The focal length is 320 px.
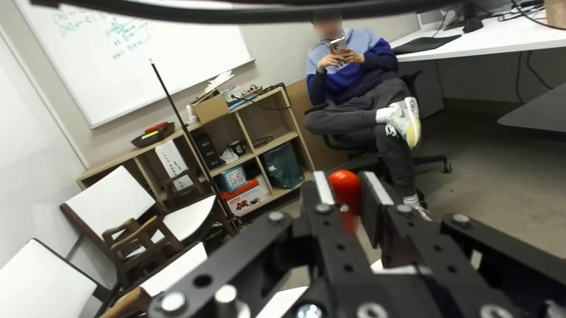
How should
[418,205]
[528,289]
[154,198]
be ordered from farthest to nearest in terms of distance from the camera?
[154,198] > [418,205] > [528,289]

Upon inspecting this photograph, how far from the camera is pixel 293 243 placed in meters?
0.118

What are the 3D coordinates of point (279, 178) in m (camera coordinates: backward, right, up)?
(-2.248, -0.020, -0.134)

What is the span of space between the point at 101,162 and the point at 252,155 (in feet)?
3.241

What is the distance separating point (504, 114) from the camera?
235.0cm

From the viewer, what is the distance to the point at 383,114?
4.900 feet

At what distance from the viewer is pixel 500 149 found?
2.037 m

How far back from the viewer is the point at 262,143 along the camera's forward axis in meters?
2.270

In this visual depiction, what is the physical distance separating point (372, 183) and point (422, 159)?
2136 millimetres

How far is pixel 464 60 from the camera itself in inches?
96.64

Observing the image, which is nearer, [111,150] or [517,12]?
[517,12]

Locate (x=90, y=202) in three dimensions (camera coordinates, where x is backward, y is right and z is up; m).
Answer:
(-1.644, -0.972, -0.221)

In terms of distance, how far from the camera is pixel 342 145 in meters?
1.833

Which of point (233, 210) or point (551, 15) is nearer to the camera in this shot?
point (551, 15)

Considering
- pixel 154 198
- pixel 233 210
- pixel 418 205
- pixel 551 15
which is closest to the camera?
pixel 551 15

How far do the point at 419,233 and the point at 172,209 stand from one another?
2046mm

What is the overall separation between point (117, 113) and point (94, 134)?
0.200 m

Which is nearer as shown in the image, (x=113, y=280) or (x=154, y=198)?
(x=113, y=280)

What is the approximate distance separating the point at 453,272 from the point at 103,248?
176.6cm

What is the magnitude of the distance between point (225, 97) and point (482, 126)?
187.9 cm

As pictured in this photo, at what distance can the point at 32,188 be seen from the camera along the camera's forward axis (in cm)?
150.8

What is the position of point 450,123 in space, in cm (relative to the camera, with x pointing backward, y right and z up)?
(-263.9, 136.8, 28.6)

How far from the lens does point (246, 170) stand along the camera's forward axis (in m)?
2.267
